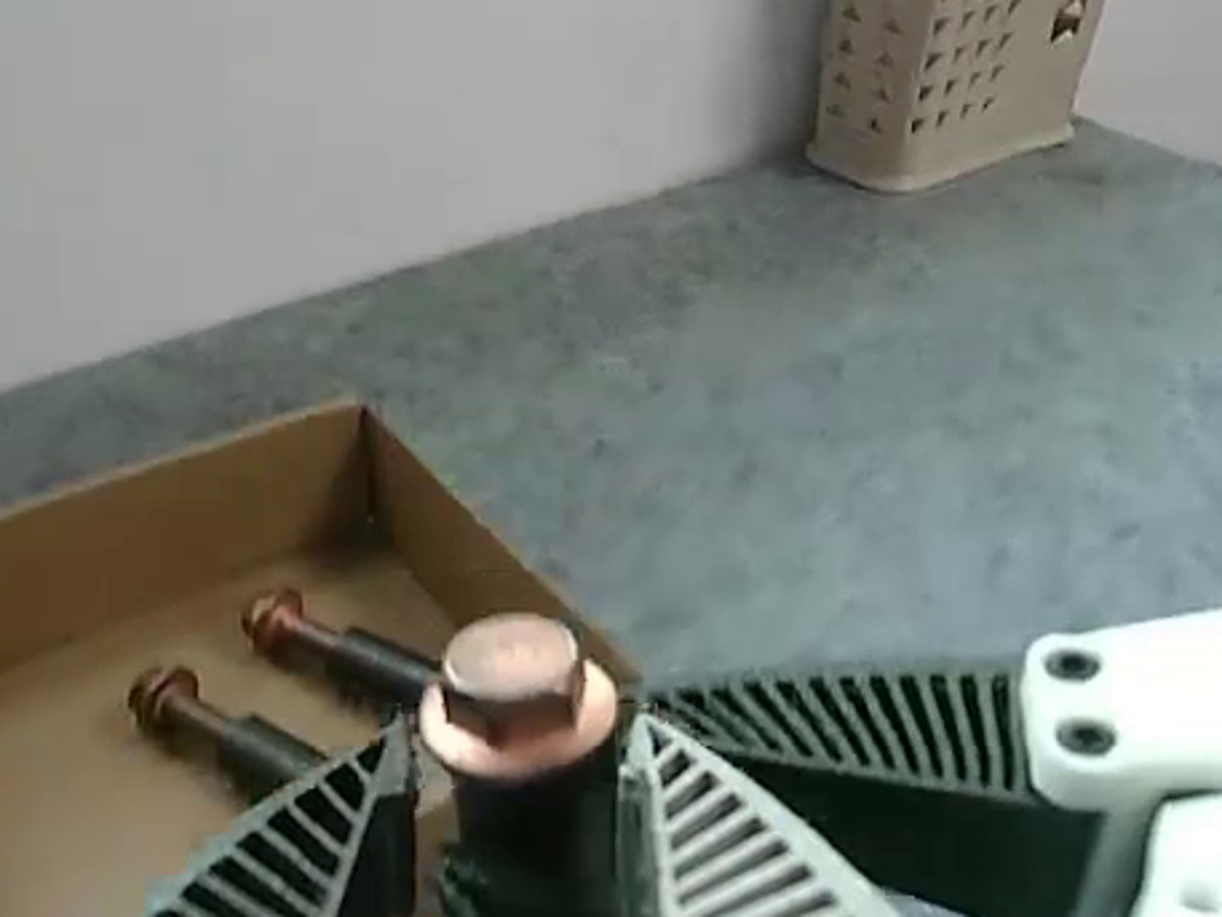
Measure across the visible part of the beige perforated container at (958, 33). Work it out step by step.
Physical size: about 12.6 cm
Opposite edges: (824, 62), (1081, 62)
Apparent size = 1081 - 824 = 257 px
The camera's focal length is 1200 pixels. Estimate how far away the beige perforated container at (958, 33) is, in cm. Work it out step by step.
Distance = focal length * physical size / apparent size = 1200 * 12.6 / 257 = 58.8 cm
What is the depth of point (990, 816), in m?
0.13
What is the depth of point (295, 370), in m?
0.48
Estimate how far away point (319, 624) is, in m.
0.36
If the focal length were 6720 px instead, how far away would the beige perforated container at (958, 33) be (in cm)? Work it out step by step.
Distance = focal length * physical size / apparent size = 6720 * 12.6 / 257 = 329.5 cm
